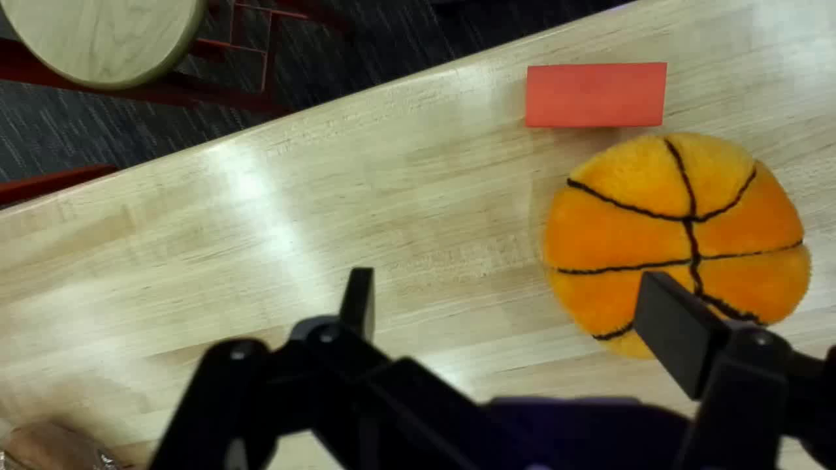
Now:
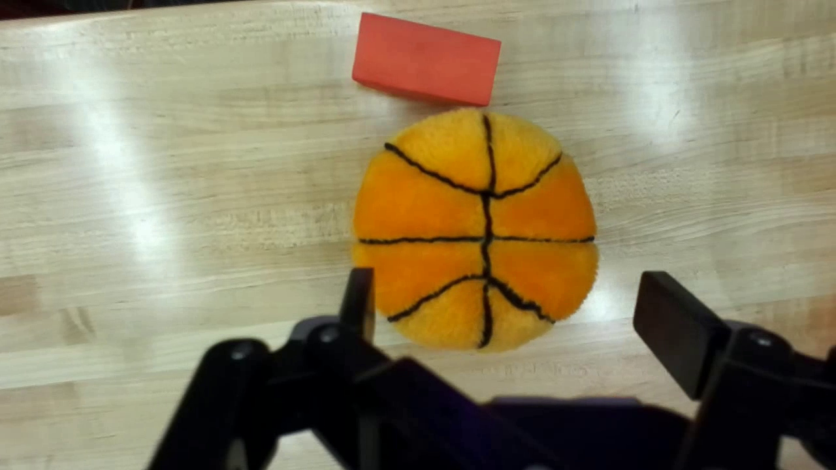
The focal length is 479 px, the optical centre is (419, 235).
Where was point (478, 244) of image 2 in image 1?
[686, 266]
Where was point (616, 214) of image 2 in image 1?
[810, 200]
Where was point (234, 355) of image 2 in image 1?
on the gripper
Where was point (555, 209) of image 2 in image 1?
[761, 222]
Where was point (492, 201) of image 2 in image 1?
[695, 225]
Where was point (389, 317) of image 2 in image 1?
[598, 336]
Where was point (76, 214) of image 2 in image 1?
[306, 273]
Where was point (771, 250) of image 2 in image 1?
out of view
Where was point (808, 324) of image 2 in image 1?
out of view
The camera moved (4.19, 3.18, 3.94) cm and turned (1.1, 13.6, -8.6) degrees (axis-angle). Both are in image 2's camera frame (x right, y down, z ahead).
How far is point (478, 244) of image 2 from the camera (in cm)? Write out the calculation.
Match in image 1: (686, 266)
Lens distortion: small
Without the rotation = (686, 266) rotated by (-1.1, -13.6, 8.6) degrees = (546, 300)
Disparity in x = 546 - 478 = 68 px
Pixels from centre = 546 - 419 = 127 px
Depth = (focal length * move right - pixels from centre * move ahead) / disparity = (479 * 4.19 - 127 * 3.94) / 68 = (2007.01 - 500.38) / 68 = 1506.63 / 68 = 22.2 cm
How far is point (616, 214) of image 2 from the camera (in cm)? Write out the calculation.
Match in image 1: (810, 200)
Lens distortion: small
Without the rotation = (810, 200) rotated by (-1.1, -13.6, 8.6) degrees = (649, 256)
Disparity in y = 256 - 214 = 42 px
Pixels from centre = 256 - 235 = 21 px
Depth = (focal length * move down - pixels from centre * move ahead) / disparity = (479 * 3.18 - 21 * 3.94) / 42 = (1523.22 - 82.74) / 42 = 1440.48 / 42 = 34.3 cm
